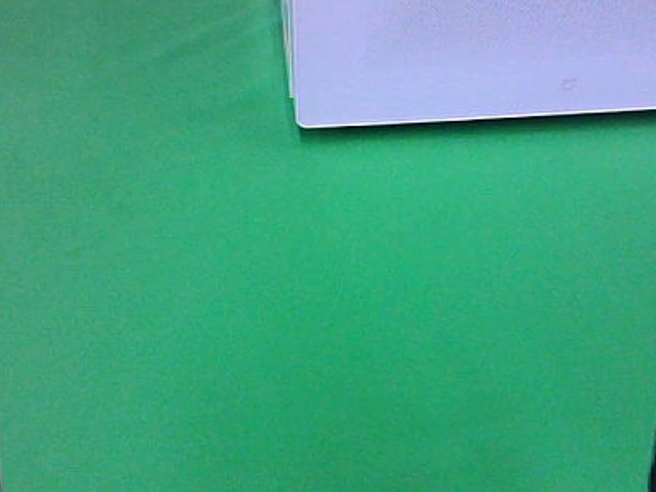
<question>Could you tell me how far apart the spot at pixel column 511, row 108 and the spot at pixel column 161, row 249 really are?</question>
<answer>approx 230 mm</answer>
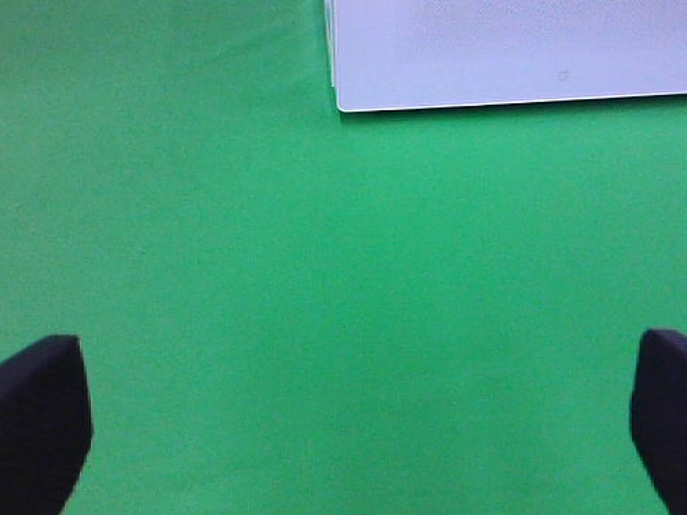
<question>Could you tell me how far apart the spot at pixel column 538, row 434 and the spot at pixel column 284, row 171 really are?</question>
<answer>approx 246 mm</answer>
